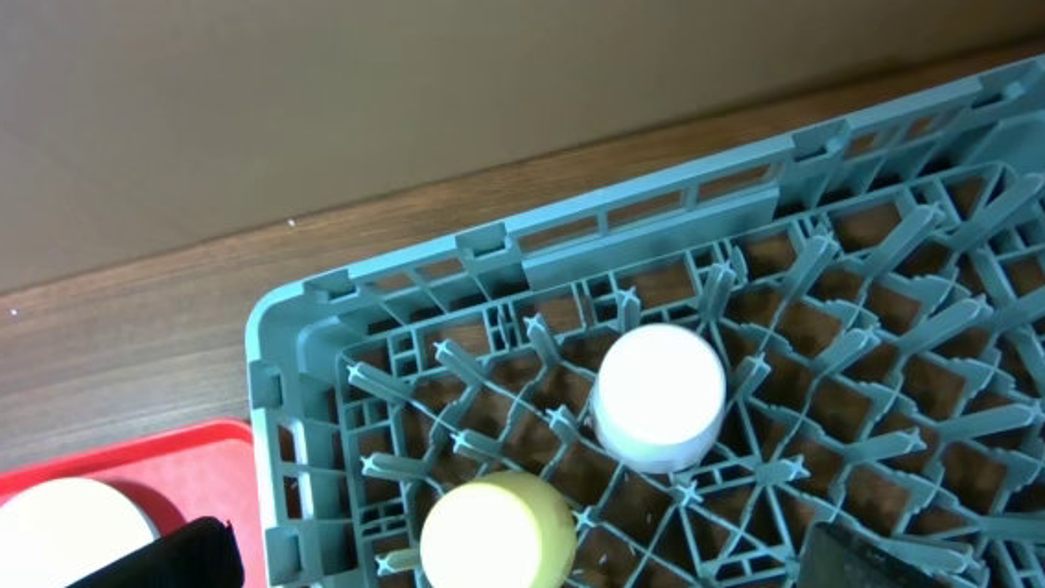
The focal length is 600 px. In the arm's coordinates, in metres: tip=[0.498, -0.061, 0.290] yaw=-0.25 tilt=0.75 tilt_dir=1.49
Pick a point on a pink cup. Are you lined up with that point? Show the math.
Pink cup: at (657, 391)
Spot straight below the gripper: (591, 527)
Gap right in the picture ≈ 0.037 m
Gap up in the picture ≈ 0.060 m
Picture right, in the arm's axes = (cos(yaw), sin(yaw)) = (cos(-0.25), sin(-0.25)) = (0.969, -0.247)
Picture up, in the arm's axes = (-sin(yaw), cos(yaw)) = (0.247, 0.969)
Move = gap right * picture right + gap up * picture up = 0.037 * (0.969, -0.247) + 0.060 * (0.247, 0.969) = (0.051, 0.049) m
Target = tip + move = (0.498, -0.061) + (0.051, 0.049) = (0.549, -0.012) m
Distance to move = sqrt(0.051^2 + 0.049^2) = 0.071 m
Lined up (within 0.02 m)? 0.071 >= 0.02, so no
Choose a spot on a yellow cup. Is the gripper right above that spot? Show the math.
Yellow cup: at (496, 540)
Spot straight below the gripper: (591, 527)
Gap right in the picture ≈ -0.038 m
Gap up in the picture ≈ -0.006 m
Picture right, in the arm's axes = (cos(yaw), sin(yaw)) = (cos(-0.25), sin(-0.25)) = (0.969, -0.247)
Picture up, in the arm's axes = (-sin(yaw), cos(yaw)) = (0.247, 0.969)
Move = gap right * picture right + gap up * picture up = -0.038 * (0.969, -0.247) + (-0.006) * (0.247, 0.969) = (-0.038, 0.004) m
Target = tip + move = (0.498, -0.061) + (-0.038, 0.004) = (0.460, -0.057) m
Distance to move = sqrt((-0.038)^2 + 0.004^2) = 0.038 m
Lined up (within 0.02 m)? 0.038 >= 0.02, so no
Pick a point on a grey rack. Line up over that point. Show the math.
Grey rack: at (299, 316)
Spot straight below the gripper: (591, 527)
Gap right in the picture ≈ -0.173 m
Gap up in the picture ≈ 0.125 m
Picture right, in the arm's axes = (cos(yaw), sin(yaw)) = (cos(-0.25), sin(-0.25)) = (0.969, -0.247)
Picture up, in the arm's axes = (-sin(yaw), cos(yaw)) = (0.247, 0.969)
Move = gap right * picture right + gap up * picture up = -0.173 * (0.969, -0.247) + 0.125 * (0.247, 0.969) = (-0.137, 0.164) m
Target = tip + move = (0.498, -0.061) + (-0.137, 0.164) = (0.361, 0.103) m
Distance to move = sqrt((-0.137)^2 + 0.164^2) = 0.214 m
Lined up before the move (within 0.02 m)? 0.214 >= 0.02, so no
